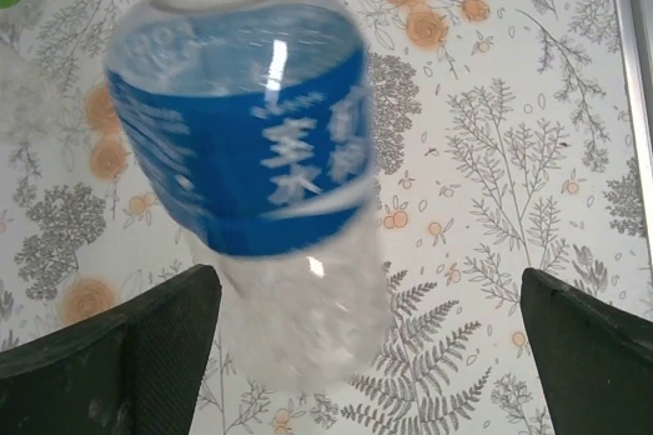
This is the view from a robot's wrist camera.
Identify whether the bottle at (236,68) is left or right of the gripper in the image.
left
